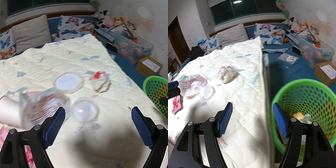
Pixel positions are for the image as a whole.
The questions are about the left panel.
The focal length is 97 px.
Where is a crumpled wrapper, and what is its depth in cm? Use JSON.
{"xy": [100, 81], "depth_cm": 25.2}
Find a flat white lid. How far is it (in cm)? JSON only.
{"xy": [68, 83], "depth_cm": 28.5}
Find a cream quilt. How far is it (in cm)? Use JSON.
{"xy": [113, 63], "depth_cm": 38.7}
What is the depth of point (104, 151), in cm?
16.1
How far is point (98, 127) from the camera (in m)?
0.201
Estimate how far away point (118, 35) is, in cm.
100.7
